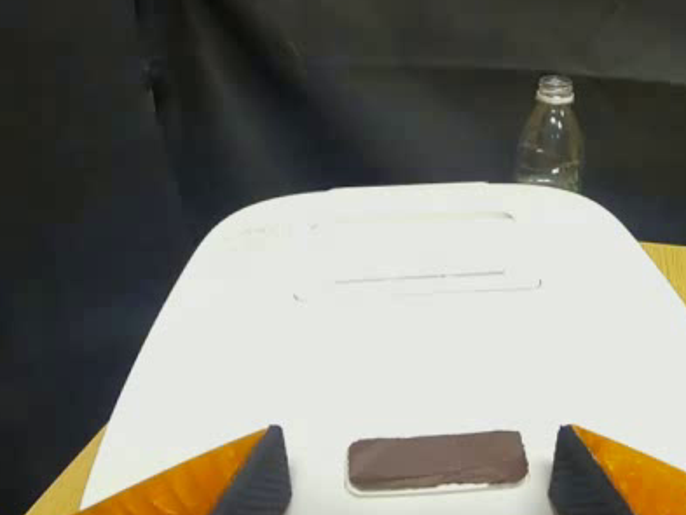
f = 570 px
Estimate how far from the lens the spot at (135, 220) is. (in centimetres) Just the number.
71.4
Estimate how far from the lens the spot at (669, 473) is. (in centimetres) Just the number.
11.2
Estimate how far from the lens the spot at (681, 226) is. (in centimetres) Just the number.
59.5
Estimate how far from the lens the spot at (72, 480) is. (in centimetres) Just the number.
35.4
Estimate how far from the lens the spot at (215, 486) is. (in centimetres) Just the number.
12.9
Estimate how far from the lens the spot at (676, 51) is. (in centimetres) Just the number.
49.0
